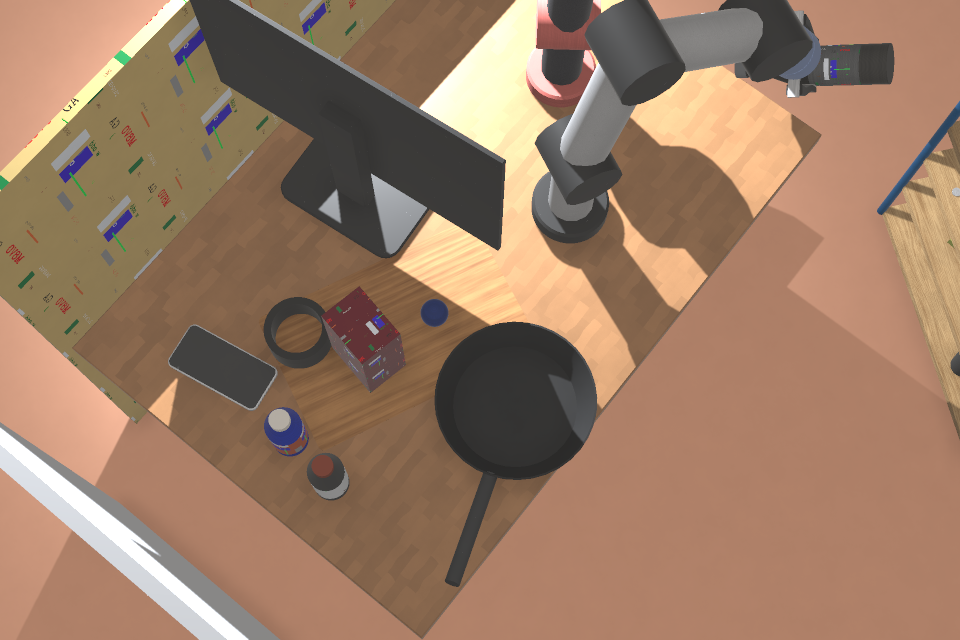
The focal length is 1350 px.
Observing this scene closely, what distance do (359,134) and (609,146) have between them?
34.9 cm

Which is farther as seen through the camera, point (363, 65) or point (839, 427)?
point (839, 427)

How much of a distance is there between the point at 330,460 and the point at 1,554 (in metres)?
1.149

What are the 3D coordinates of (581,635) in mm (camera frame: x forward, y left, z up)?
(2659, -200, -621)

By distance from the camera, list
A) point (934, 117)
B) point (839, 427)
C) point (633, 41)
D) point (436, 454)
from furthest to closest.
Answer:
point (934, 117) > point (839, 427) > point (436, 454) > point (633, 41)

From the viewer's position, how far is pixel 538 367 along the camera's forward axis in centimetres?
204.6

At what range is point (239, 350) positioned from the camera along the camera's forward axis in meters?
2.048

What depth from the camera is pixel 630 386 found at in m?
2.811

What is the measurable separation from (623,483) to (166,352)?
1074 mm

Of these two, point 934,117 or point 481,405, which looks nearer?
point 481,405

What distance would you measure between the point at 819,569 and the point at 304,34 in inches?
56.90

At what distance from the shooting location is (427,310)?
2.034 m

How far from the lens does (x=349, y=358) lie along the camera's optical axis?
1.962 metres

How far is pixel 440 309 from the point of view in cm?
203.5

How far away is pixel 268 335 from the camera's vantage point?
2.013 metres

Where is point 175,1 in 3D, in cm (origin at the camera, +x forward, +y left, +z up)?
(189.1, 42.6, 44.6)

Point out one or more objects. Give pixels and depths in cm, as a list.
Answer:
- box [364, 339]: 189.1 cm

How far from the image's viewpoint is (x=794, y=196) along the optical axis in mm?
2940
